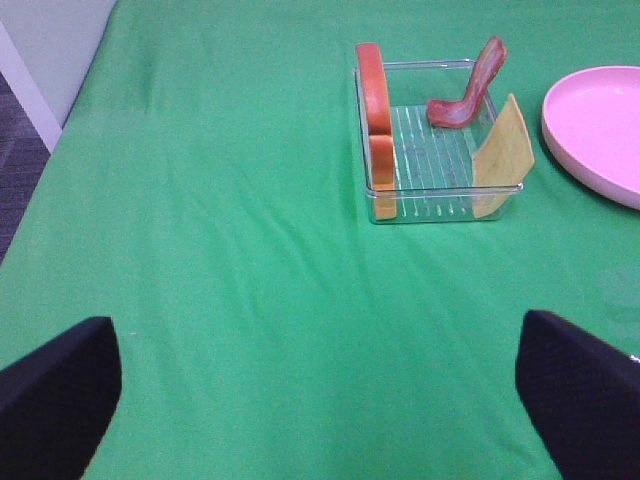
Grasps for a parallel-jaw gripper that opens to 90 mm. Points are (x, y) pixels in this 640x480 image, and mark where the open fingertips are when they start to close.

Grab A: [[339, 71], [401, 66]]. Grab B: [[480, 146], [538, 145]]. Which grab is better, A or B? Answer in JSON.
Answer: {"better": "B", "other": "off_balance"}

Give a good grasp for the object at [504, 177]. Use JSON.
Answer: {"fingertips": [[438, 184], [481, 234]]}

